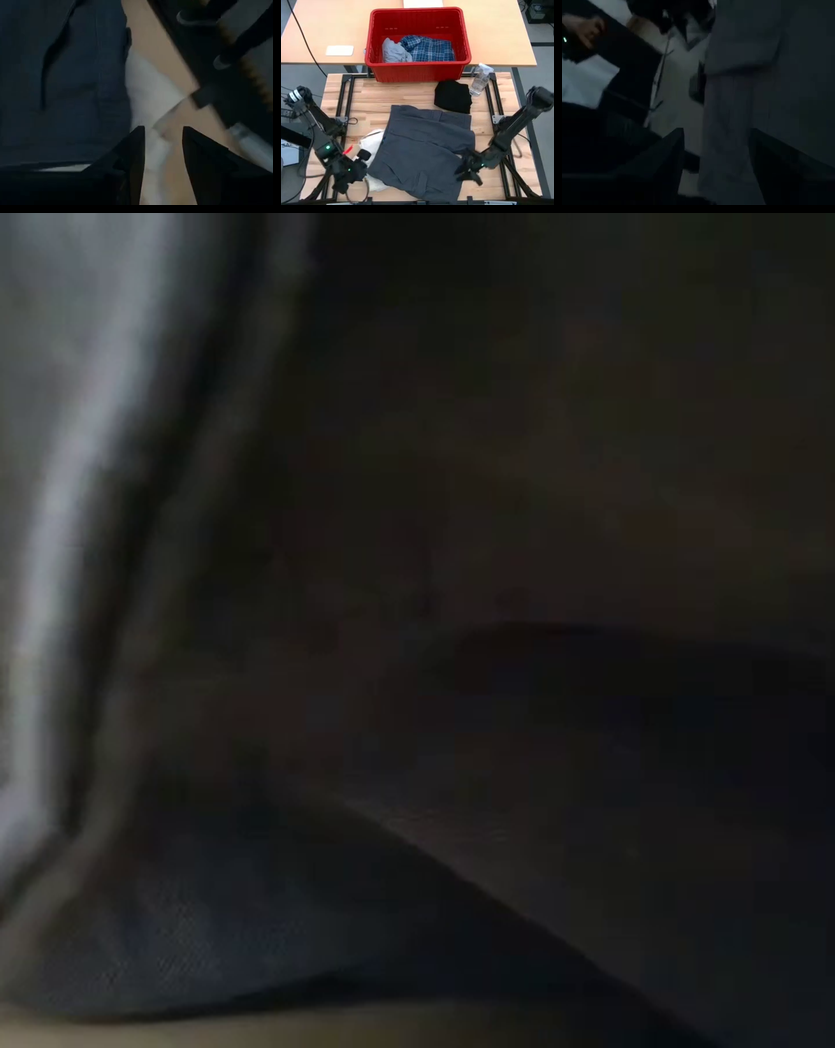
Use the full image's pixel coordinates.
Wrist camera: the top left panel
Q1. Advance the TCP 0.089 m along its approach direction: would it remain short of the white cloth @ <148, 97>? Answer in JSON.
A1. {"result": true}

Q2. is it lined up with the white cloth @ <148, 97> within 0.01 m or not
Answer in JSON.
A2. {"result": false}

